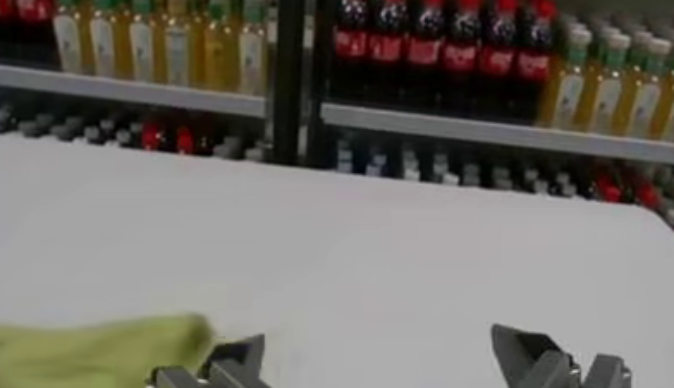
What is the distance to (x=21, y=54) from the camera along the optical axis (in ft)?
3.932

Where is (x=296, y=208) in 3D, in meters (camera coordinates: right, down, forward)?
(-0.040, 0.016, 0.583)

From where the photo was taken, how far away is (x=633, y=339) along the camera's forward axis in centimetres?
43.7

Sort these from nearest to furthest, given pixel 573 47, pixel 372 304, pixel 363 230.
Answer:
1. pixel 372 304
2. pixel 363 230
3. pixel 573 47

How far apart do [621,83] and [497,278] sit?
790 millimetres

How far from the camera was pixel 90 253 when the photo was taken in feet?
1.584

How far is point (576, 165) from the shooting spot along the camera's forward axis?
135.6cm

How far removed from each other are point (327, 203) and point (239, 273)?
15.2 cm

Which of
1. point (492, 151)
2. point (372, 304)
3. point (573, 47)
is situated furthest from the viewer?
point (492, 151)

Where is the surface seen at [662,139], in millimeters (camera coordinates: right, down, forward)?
(667, -111, 1130)

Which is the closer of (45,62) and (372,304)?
(372,304)

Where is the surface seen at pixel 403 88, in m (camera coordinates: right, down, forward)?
(0.136, -0.212, 1.156)

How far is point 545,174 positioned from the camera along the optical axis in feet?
4.394

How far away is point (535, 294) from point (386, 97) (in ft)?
2.436

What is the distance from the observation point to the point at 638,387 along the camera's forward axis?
390 mm

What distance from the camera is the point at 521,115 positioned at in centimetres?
115.9

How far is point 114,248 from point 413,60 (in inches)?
30.80

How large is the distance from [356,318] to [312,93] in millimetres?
706

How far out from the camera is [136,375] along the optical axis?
35.9cm

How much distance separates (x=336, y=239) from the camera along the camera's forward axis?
1.753 feet

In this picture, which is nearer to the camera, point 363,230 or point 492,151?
point 363,230

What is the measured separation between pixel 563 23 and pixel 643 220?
2.127 feet

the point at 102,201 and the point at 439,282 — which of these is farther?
the point at 102,201
